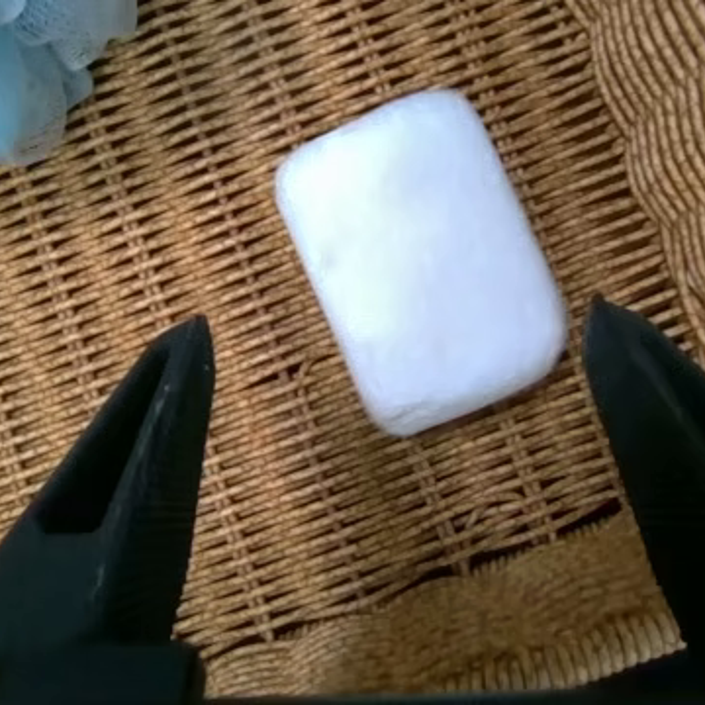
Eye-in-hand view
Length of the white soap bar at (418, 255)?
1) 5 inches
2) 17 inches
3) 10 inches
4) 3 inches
4) 3 inches
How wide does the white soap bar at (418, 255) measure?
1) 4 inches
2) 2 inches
2) 2 inches
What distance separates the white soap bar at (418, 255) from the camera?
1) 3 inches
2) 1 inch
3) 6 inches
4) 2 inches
3) 6 inches
